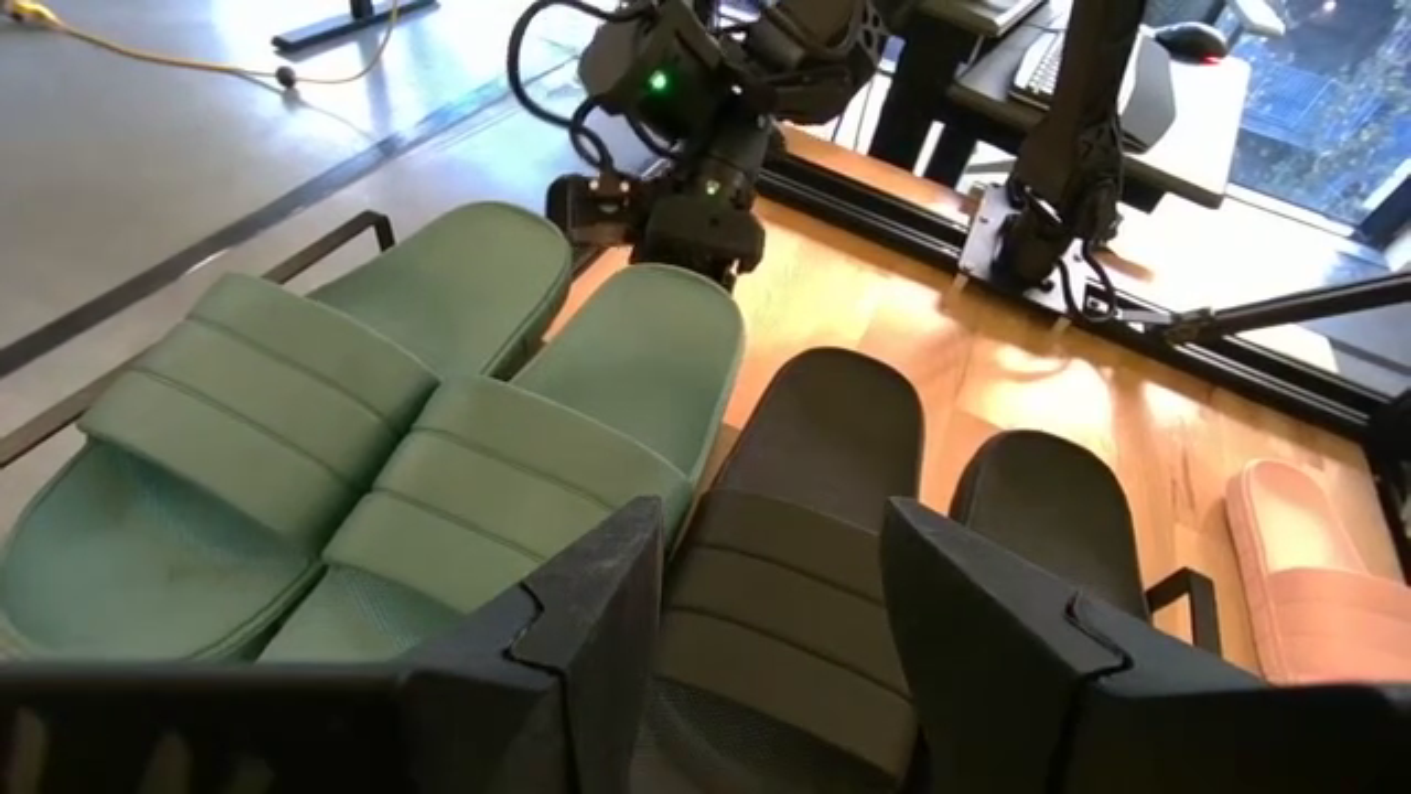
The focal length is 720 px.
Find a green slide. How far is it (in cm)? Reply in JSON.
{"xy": [536, 451], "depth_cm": 21.7}
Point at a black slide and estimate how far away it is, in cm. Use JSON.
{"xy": [781, 715], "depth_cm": 19.3}
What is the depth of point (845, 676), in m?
0.200
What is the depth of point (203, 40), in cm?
231.1
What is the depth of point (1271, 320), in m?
0.638
